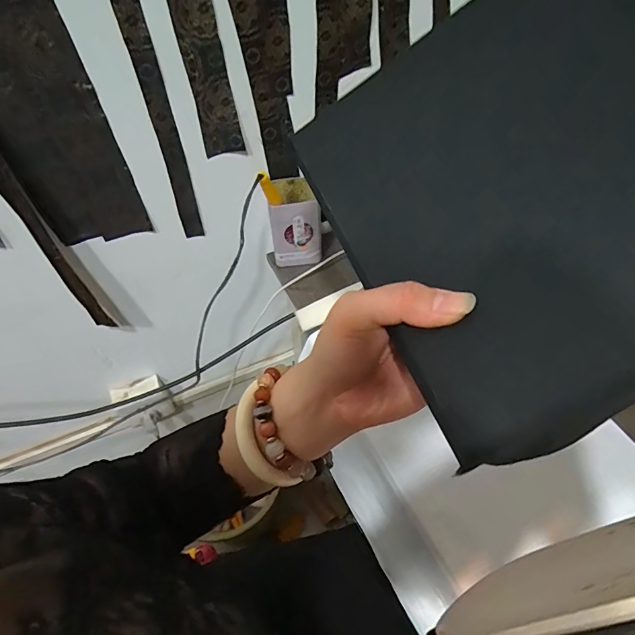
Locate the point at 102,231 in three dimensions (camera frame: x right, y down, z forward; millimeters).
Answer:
(-279, -111, 563)

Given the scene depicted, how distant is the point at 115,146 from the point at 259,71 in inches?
7.33

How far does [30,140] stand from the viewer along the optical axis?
460 millimetres

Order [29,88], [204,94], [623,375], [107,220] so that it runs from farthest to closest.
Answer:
1. [107,220]
2. [204,94]
3. [29,88]
4. [623,375]

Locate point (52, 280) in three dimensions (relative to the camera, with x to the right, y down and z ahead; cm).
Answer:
(-36.8, -5.2, 60.1)

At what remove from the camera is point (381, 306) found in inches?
8.39

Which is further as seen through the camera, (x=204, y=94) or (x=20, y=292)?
(x=20, y=292)

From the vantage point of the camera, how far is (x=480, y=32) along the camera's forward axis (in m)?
0.340

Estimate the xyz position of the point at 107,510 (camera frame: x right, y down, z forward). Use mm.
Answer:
(-134, 124, 277)

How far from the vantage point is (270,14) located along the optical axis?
45.8 centimetres

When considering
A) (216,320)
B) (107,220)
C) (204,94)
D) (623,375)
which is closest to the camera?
(623,375)

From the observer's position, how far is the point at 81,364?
28.74 inches

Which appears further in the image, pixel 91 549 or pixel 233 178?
pixel 233 178

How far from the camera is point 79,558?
0.238m

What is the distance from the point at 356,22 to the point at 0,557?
58.1 centimetres

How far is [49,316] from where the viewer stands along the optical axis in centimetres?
64.9

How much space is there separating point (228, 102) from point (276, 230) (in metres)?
0.170

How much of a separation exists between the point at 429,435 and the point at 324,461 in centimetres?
21.1

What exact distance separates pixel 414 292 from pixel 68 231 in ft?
1.670

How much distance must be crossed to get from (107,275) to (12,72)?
284mm

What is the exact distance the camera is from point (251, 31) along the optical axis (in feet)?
1.529

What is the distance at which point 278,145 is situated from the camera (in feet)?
1.909

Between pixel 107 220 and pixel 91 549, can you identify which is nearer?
pixel 91 549
